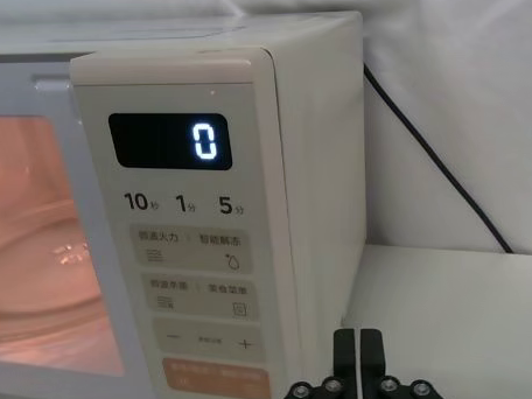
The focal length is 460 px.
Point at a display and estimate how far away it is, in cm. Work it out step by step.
Pixel: (156, 140)
Edges: (170, 114), (170, 168)
Apparent size = 168 - 114 = 54 px
Real size: about 2.3 cm
Distance from the camera = focal length * real size / apparent size = 460 * 2.3 / 54 = 19.6 cm
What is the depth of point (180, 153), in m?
0.187
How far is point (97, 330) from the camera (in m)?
0.336
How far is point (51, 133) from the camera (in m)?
0.198
